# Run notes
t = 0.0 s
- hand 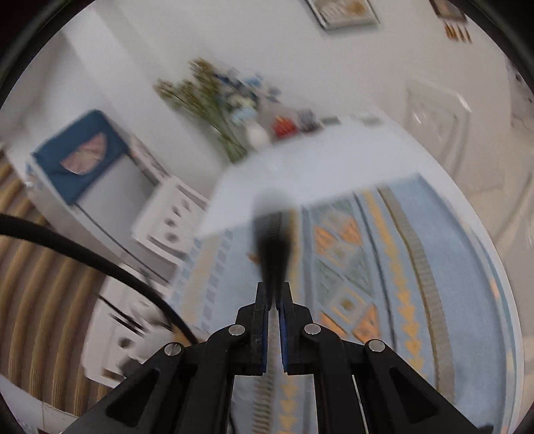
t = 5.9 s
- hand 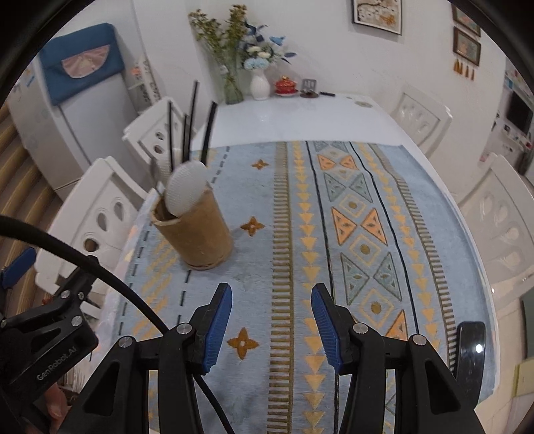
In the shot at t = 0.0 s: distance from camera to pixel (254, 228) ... 562 mm
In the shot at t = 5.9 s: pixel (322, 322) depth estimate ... 94 mm
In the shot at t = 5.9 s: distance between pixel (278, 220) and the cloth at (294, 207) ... 43 mm
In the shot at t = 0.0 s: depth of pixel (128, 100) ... 603 mm
